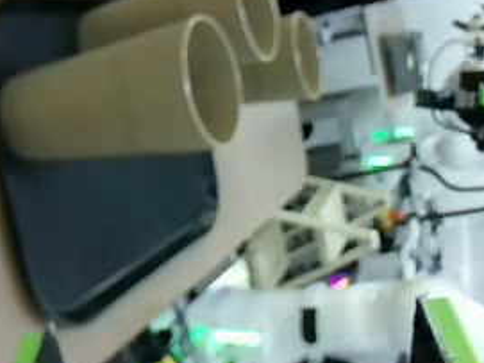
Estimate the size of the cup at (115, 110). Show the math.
Physical size ≈ 17.3 cm
Endpoints: (9, 144), (239, 71)
Size in the image = √((239 − 9)² + (144 − 71)²) = 241 px
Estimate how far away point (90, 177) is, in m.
0.55
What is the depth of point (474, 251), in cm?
297.4
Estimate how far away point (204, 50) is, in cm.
44.8
